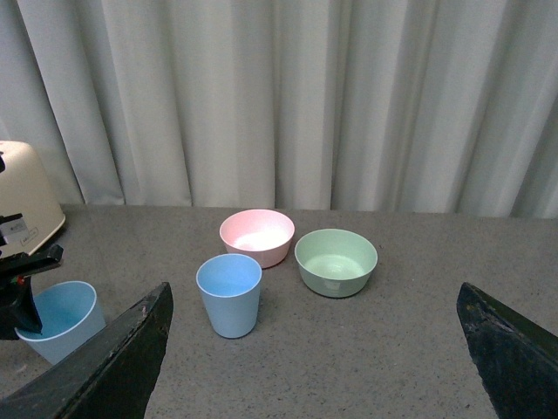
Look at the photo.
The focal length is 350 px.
<question>Robot self-check: advance 62 cm in gripper direction; still short of the blue cup at (x=227, y=279)? Answer yes or no.</question>
<answer>No.</answer>
<question>Could you work out how far sideways the hand must move to line up with the blue cup at (x=227, y=279)? I need it in centimetres.</question>
<answer>left: 7.6</answer>
